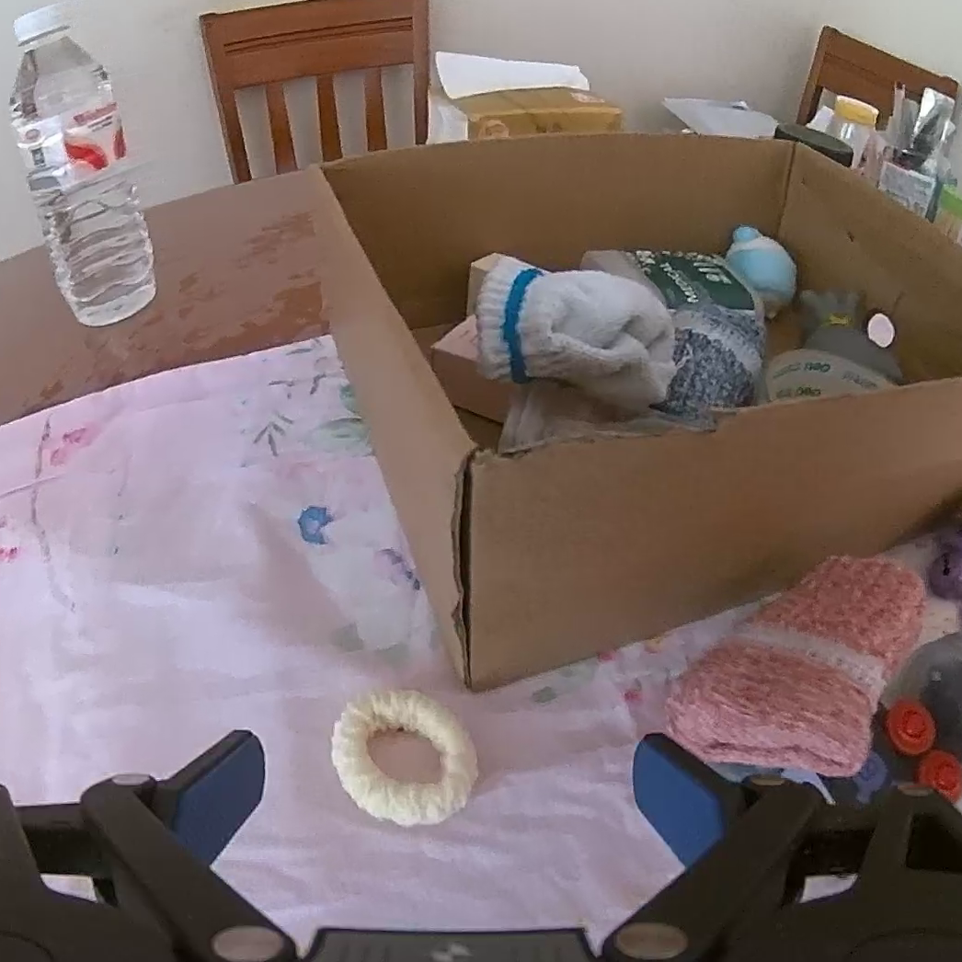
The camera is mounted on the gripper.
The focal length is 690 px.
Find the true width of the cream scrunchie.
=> 4.3 centimeters
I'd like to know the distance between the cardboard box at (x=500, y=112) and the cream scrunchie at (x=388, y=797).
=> 46.9 centimeters
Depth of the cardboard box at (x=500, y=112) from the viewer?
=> 41.8 centimeters
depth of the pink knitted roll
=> 17.1 centimeters
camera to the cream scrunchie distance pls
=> 19.6 centimeters
